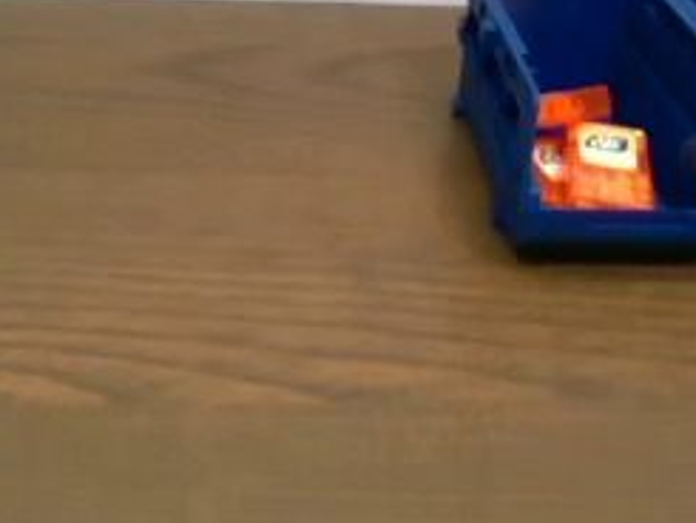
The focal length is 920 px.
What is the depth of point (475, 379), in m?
0.340
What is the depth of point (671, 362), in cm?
35.3
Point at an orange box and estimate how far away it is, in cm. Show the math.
Pixel: (609, 149)
Edge pixels: (569, 166), (649, 166)
Apparent size = 649 - 569 = 80 px
Real size ≈ 3.5 cm
Distance from the camera = focal length * real size / apparent size = 920 * 3.5 / 80 = 40.2 cm
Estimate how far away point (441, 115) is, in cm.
50.8
